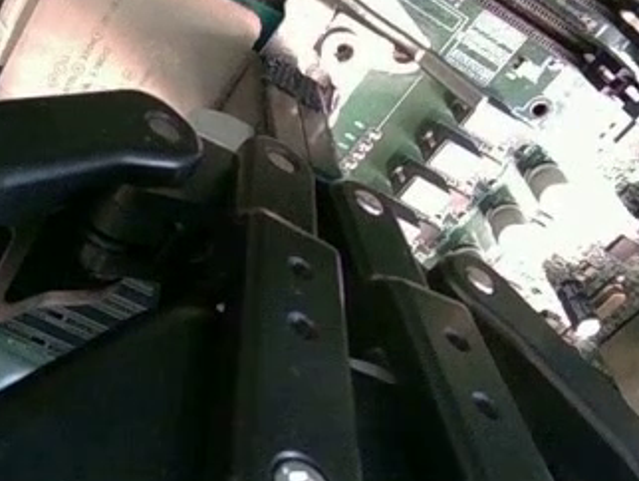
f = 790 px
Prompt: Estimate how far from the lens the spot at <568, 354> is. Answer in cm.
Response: 11.8

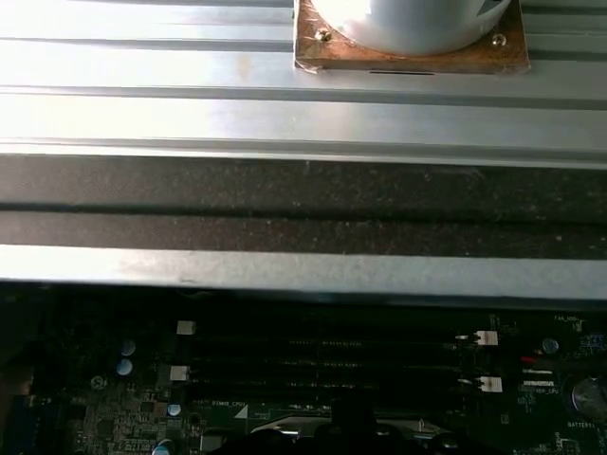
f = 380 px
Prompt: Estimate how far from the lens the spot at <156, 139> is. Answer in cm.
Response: 24.6

